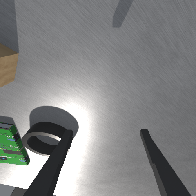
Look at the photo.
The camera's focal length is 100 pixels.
I need to know whether the roll of tape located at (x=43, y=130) is less than 68 mm from the hand's fingertips.
nope
